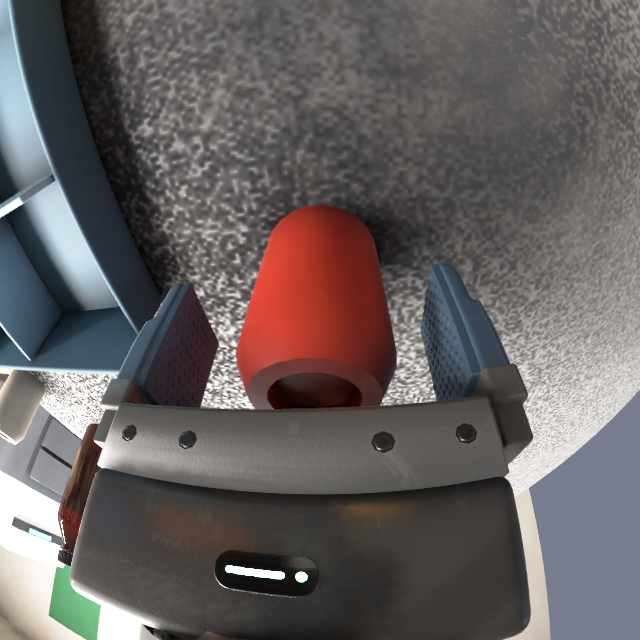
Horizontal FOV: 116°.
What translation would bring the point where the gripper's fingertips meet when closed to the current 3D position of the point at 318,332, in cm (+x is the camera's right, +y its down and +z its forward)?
(0.3, 0.8, -4.5)

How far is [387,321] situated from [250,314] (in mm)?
45

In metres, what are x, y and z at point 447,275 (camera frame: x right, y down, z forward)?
(0.046, -0.016, 0.106)

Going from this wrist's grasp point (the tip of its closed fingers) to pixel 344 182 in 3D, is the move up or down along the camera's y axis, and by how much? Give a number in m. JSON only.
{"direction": "up", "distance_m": 0.056}

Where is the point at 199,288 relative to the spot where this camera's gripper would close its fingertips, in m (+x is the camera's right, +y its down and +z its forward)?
(-0.067, -0.014, 0.045)

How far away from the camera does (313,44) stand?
0.293 ft

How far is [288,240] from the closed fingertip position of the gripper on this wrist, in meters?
0.029

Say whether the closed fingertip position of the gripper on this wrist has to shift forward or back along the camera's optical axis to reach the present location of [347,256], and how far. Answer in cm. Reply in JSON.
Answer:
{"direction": "back", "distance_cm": 2.0}

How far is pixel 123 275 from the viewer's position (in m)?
0.143

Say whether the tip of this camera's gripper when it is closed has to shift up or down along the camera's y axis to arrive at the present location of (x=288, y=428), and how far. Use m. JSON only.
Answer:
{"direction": "down", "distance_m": 0.028}

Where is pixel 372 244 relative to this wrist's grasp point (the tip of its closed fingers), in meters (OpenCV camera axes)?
(0.028, -0.029, 0.009)

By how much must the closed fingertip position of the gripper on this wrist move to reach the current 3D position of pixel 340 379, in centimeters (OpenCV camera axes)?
(1.0, 2.4, -3.0)

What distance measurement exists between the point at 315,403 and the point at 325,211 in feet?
0.269

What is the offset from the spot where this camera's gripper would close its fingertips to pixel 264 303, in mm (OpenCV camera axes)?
(-14, 0, -33)

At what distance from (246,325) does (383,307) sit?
46 millimetres

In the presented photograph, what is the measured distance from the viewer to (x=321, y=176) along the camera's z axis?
13.0 cm

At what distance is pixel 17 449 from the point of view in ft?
4.415

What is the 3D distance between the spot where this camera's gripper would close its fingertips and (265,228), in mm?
50

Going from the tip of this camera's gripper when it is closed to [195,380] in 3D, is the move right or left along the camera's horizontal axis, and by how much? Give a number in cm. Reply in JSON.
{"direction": "left", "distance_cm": 4.7}

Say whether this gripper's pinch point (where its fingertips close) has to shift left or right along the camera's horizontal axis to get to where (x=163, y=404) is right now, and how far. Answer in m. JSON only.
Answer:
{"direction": "left", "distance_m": 0.049}
